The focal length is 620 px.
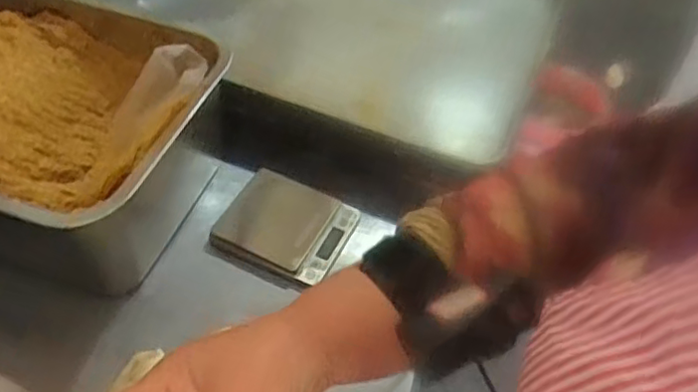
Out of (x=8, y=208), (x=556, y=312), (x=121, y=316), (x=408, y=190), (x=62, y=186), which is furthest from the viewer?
(x=408, y=190)

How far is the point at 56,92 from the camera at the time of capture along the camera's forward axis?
2.059ft

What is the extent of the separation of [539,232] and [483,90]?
41.7 cm

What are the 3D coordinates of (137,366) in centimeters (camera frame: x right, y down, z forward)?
(-17.6, 14.2, 52.0)

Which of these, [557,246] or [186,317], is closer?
[557,246]

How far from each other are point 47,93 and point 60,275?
0.18 metres

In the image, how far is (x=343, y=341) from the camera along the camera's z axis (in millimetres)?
322

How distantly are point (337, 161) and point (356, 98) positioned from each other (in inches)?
3.05

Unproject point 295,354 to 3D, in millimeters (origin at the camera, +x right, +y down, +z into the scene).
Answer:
(-27, 79, 312)

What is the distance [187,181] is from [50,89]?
162 millimetres

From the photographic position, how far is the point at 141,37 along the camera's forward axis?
0.64m

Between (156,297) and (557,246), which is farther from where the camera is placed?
(156,297)

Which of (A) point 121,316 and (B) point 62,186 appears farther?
(A) point 121,316

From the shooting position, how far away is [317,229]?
2.121 ft

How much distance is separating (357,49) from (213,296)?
0.34 meters

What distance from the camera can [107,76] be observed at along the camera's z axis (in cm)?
67.5

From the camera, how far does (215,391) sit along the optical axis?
0.30m

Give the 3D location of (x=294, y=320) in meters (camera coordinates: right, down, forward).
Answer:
(-0.028, 0.064, 0.318)

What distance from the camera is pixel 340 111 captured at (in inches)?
28.72

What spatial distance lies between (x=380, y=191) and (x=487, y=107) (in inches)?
6.20

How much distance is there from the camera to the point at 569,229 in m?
0.34

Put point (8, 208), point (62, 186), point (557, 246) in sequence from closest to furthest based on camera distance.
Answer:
point (557, 246) → point (8, 208) → point (62, 186)

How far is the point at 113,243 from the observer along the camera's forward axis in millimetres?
599
